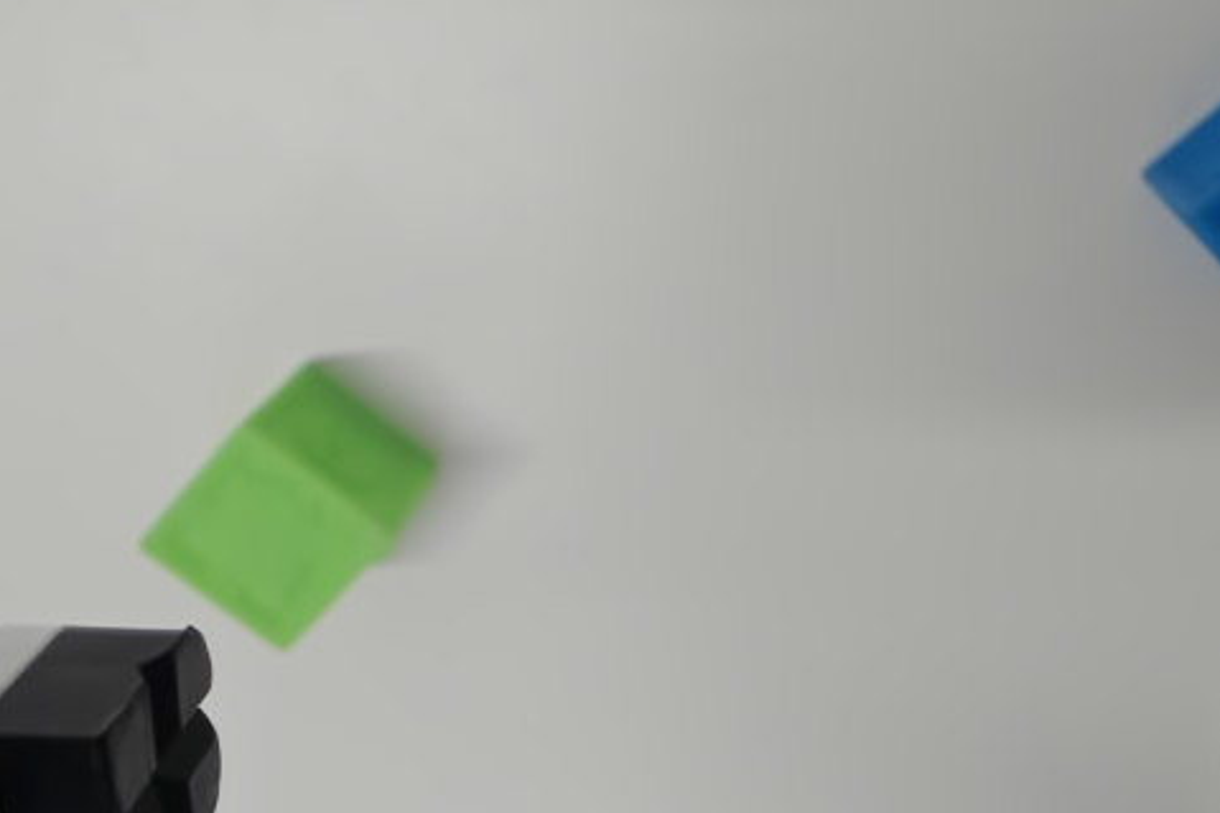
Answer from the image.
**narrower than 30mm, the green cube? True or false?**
false

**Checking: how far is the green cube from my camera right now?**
379mm

